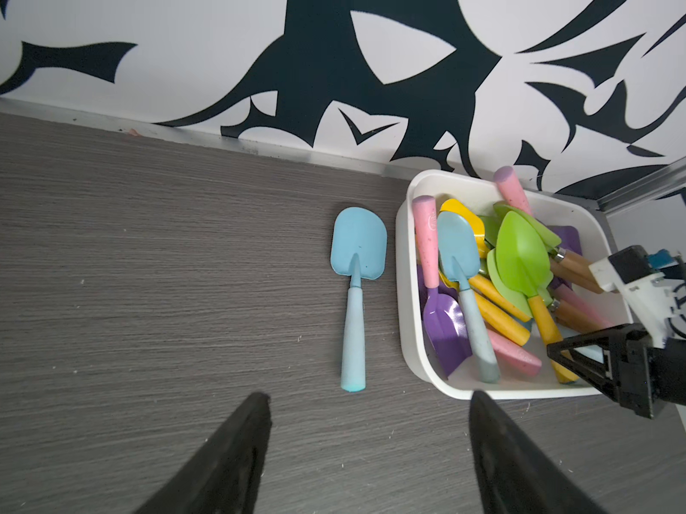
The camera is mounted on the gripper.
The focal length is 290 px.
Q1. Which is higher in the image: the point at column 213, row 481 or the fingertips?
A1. The fingertips.

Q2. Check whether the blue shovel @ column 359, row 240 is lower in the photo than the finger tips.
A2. Nope.

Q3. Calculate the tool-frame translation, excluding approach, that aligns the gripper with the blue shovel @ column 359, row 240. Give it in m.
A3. Left by 0.004 meters and down by 0.070 meters.

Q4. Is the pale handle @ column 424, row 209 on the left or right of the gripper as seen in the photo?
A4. Right.

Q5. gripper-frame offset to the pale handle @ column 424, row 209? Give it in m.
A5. Right by 0.069 meters, down by 0.021 meters and forward by 0.241 meters.

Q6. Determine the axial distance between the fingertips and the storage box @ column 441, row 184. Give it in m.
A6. 0.311 meters.

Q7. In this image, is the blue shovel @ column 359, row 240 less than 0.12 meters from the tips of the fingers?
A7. Nope.

